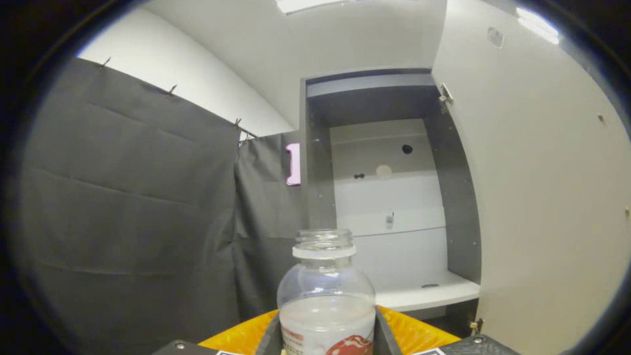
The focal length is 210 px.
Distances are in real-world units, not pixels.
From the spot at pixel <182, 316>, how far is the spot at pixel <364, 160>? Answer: 98.0 centimeters.
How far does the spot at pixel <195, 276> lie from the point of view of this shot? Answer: 70.2 centimeters.
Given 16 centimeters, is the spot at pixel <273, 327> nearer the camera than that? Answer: Yes.
